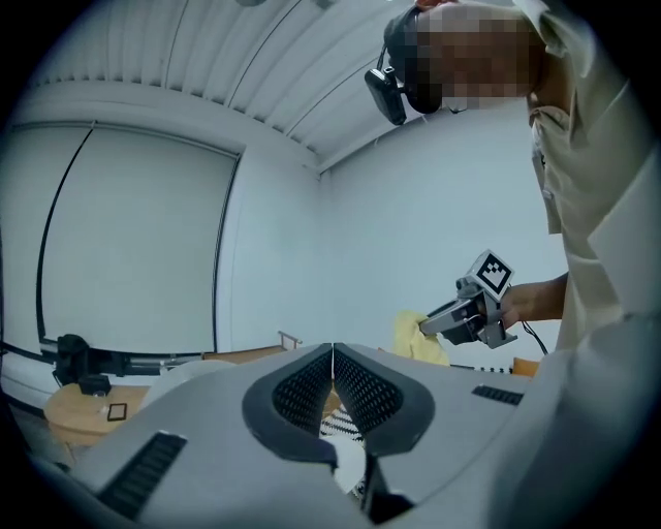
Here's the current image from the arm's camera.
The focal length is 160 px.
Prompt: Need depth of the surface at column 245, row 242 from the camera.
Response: About 1.268 metres from the camera.

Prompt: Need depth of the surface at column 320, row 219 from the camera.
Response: About 1.860 metres from the camera.

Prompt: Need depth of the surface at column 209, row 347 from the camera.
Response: About 1.113 metres from the camera.

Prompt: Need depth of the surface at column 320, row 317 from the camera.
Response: About 1.790 metres from the camera.

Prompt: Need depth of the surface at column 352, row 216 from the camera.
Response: About 1.629 metres from the camera.

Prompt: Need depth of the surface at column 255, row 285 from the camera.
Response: About 1.318 metres from the camera.

